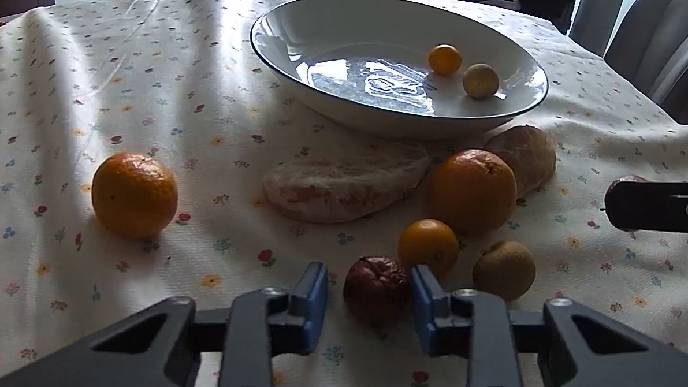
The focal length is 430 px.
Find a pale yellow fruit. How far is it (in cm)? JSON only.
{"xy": [480, 81], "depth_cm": 29.5}
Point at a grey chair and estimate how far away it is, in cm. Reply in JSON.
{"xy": [676, 40], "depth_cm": 90.7}
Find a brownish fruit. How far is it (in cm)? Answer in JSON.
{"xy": [504, 268], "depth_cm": 16.4}
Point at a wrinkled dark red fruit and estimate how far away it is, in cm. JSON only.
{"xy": [376, 292], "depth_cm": 15.2}
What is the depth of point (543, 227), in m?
0.216
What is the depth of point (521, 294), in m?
0.168
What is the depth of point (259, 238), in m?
0.182
